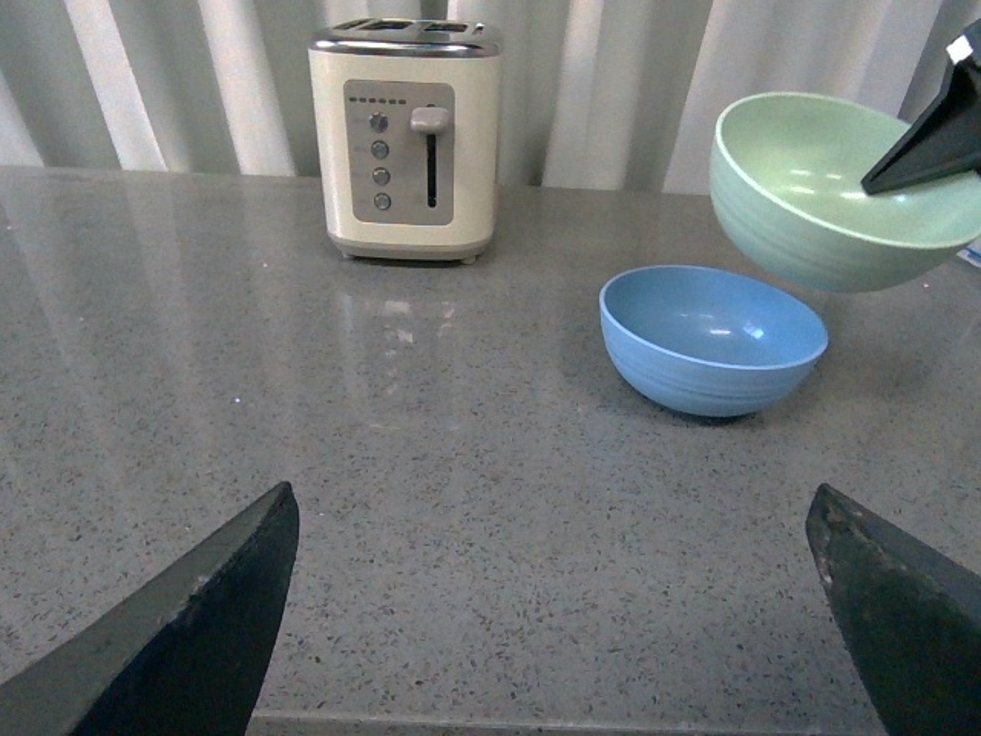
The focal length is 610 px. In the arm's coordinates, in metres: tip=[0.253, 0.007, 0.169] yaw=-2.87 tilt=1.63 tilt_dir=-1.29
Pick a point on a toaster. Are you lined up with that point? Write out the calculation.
Toaster: at (406, 91)
Going straight down, the gripper lands: below the image
Gap right in the image: about -0.074 m
Gap up in the image: about 0.433 m
Image right, in the arm's axes = (cos(yaw), sin(yaw)) = (cos(-2.87), sin(-2.87)) = (-0.963, -0.268)
Image up, in the arm's axes = (-sin(yaw), cos(yaw)) = (0.268, -0.963)
Move = gap right * image right + gap up * image up = -0.074 * (-0.963, -0.268) + 0.433 * (0.268, -0.963) = (0.187, -0.397) m
Goal = tip + move = (0.253, 0.007) + (0.187, -0.397) = (0.440, -0.390) m
Distance to move = sqrt(0.187^2 + (-0.397)^2) = 0.439 m
Lined up (within 0.02 m)? 0.439 >= 0.02, so no
